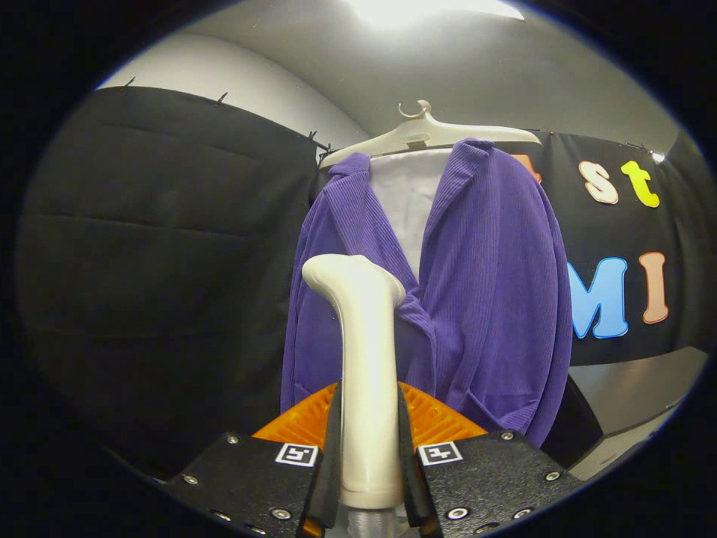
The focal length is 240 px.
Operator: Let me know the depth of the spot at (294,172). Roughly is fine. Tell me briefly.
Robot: Looks like 103 cm.
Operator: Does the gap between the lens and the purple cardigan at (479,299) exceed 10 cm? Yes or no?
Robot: yes
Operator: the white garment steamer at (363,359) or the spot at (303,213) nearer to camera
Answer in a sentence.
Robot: It looks like the white garment steamer at (363,359) is nearer.
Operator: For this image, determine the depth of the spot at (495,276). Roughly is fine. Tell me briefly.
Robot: About 21 cm from the camera.
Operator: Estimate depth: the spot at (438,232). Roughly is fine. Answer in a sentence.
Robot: It's 25 cm away.
